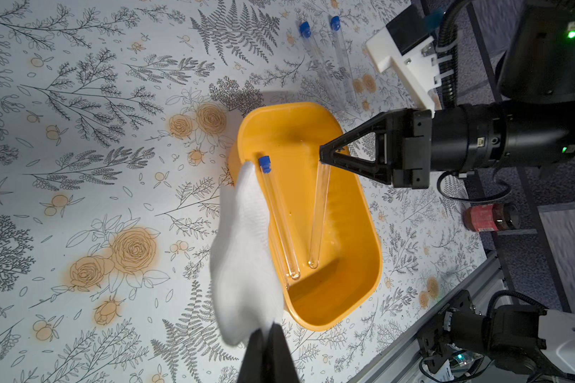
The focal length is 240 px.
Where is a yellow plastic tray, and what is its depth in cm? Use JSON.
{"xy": [285, 131], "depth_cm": 34.6}
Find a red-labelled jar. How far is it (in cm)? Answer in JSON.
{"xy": [493, 217], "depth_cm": 52.3}
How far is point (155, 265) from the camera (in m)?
0.250
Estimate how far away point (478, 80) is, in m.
0.605
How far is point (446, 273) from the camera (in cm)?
50.6
